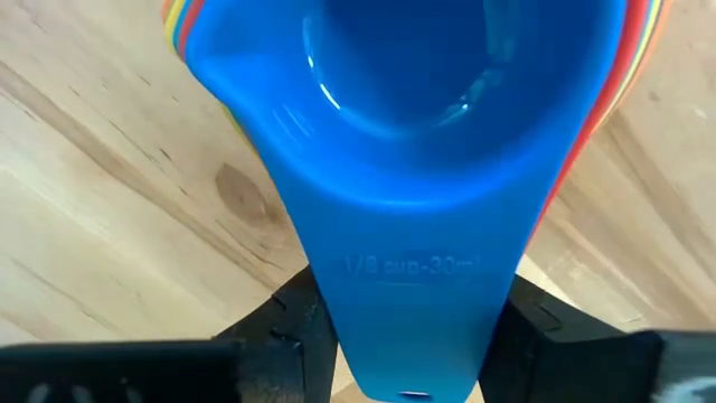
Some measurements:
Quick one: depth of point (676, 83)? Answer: about 0.113 m
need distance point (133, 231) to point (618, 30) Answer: about 0.180 m
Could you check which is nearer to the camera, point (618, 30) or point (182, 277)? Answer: point (618, 30)
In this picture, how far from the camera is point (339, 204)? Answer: about 0.060 m
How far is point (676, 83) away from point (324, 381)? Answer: about 0.136 m
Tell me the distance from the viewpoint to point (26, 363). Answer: about 0.034 m
